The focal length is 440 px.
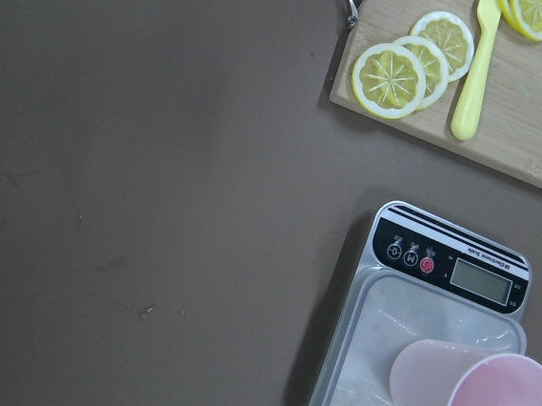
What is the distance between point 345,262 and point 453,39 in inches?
7.89

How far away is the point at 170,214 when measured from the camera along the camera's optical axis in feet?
1.062

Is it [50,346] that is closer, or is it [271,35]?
[50,346]

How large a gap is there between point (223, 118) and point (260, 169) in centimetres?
4.7

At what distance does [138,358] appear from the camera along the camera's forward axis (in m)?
0.314

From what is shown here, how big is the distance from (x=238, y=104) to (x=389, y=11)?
14.1 centimetres

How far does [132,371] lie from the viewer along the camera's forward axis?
31.3 centimetres

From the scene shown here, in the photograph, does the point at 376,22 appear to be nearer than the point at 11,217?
No

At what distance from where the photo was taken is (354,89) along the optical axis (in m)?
0.335

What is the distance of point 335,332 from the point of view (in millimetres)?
321

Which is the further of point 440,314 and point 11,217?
point 440,314

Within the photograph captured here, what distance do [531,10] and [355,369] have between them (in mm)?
324

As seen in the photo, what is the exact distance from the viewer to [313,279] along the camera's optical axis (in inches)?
13.56

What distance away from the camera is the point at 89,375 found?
1.007ft

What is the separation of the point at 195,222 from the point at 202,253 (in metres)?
0.024

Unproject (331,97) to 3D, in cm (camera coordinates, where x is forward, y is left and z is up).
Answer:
(34.7, -4.7, 8.3)

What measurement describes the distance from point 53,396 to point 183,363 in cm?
8.8

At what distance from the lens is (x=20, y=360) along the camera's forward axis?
0.978 ft

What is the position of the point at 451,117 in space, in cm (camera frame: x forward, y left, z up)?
(35.8, -14.6, 6.9)

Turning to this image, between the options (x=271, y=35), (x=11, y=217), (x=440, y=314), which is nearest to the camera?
(x=11, y=217)

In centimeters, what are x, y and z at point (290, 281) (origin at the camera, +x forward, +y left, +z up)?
(34.0, -1.5, -6.0)

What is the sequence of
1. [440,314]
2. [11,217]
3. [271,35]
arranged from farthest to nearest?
1. [271,35]
2. [440,314]
3. [11,217]

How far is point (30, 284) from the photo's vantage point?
0.991ft
